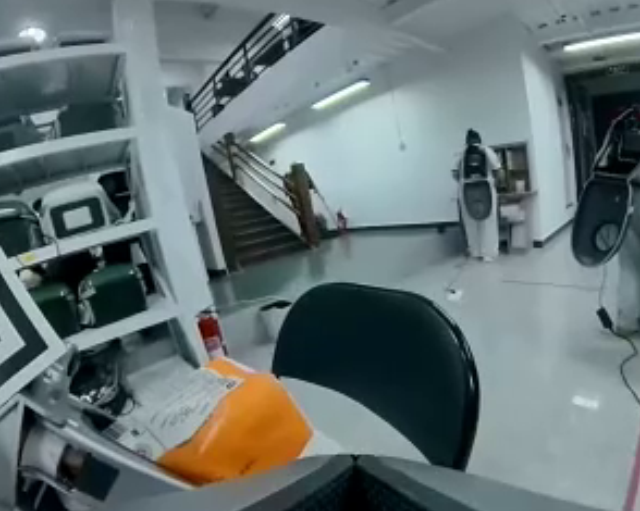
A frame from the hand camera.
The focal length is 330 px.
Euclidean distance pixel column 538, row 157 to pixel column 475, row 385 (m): 4.17
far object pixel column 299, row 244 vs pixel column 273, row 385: pixel column 299, row 244
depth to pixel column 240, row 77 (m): 5.81
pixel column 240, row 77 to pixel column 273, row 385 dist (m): 6.70
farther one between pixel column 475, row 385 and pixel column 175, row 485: pixel column 475, row 385
